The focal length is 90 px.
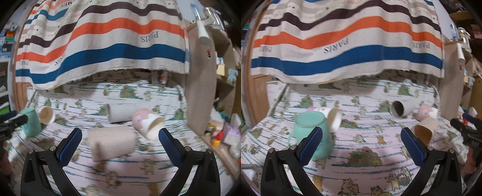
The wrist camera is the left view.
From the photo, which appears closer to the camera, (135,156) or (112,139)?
(112,139)

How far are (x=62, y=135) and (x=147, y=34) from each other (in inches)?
22.59

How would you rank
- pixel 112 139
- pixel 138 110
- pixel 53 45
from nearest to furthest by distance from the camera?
pixel 112 139 → pixel 138 110 → pixel 53 45

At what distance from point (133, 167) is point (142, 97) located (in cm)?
32.0

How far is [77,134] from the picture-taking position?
0.309ft

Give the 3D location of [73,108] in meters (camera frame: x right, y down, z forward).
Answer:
(-0.247, 0.039, 0.447)

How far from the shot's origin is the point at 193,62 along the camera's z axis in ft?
0.997

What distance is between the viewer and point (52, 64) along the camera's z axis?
1.293ft

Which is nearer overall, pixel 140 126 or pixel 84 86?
pixel 140 126

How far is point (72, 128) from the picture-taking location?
30.6cm

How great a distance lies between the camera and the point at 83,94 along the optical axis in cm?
44.5

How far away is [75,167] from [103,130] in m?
0.114

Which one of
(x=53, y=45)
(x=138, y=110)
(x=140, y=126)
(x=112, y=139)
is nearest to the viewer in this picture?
(x=112, y=139)

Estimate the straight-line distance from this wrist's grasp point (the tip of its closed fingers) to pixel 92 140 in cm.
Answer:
7.6

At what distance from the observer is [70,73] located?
0.328 metres

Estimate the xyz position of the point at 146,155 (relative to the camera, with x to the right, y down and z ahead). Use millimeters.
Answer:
(69, 140, 207)

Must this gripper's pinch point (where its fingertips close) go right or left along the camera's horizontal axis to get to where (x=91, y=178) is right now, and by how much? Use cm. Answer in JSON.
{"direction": "left", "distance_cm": 6.0}

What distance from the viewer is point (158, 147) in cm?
23.3

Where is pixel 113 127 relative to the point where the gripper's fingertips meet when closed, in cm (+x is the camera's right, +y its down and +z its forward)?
(-1.7, 2.5, 8.9)

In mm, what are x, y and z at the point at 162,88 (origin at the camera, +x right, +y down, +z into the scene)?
(205, -64, 418)

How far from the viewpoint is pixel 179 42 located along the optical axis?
300 millimetres

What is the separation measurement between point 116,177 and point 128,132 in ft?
0.352

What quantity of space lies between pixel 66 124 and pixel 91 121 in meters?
0.110

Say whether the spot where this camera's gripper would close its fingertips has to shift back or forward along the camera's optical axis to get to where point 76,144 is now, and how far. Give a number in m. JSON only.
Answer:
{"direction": "back", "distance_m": 0.041}

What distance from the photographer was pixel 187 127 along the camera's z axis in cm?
32.5

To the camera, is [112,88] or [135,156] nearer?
[135,156]

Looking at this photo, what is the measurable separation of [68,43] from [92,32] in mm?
118
